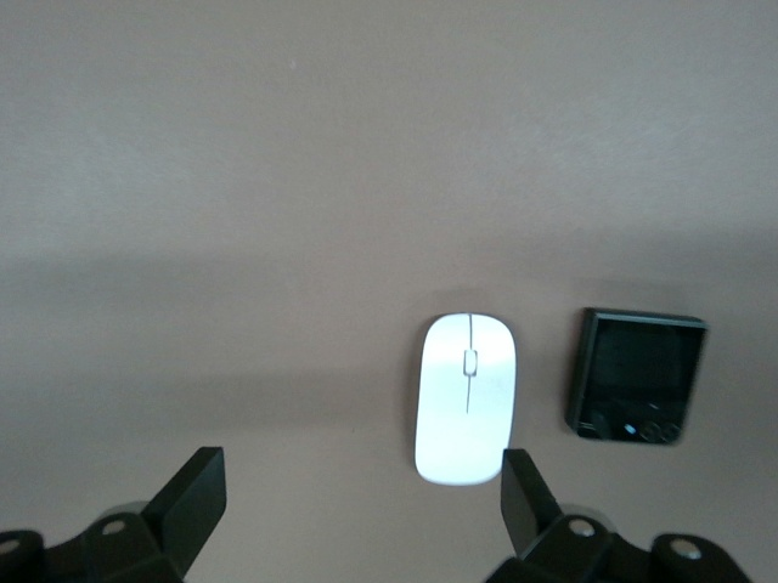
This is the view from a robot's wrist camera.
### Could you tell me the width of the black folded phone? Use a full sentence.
The width of the black folded phone is 7.6 centimetres.

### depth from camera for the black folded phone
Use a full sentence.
Seen from the camera, the black folded phone lies at a depth of 29.1 centimetres.

